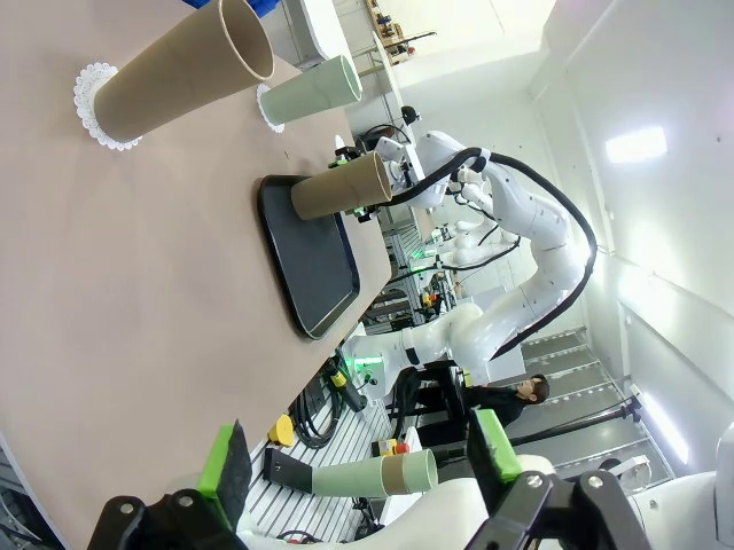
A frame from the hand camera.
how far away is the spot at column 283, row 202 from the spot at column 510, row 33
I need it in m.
Straight-line distance, the spot at column 510, row 33 to the spot at column 283, row 202: 4.91 meters.

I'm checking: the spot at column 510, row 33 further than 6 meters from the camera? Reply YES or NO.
NO

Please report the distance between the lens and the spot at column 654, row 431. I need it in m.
The estimated depth of the spot at column 654, row 431 from the camera is 3.42 meters.

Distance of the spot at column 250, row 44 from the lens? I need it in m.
The spot at column 250, row 44 is at a depth of 0.31 meters.

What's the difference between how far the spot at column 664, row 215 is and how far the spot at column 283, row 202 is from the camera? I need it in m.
Compared with the spot at column 283, row 202, the spot at column 664, row 215 is farther from the lens by 2.35 meters.

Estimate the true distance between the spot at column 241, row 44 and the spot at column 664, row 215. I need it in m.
The spot at column 664, row 215 lies at a distance from the spot at column 241, row 44 of about 3.96 meters.

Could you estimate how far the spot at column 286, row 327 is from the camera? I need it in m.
The spot at column 286, row 327 has a depth from the camera of 0.58 meters.

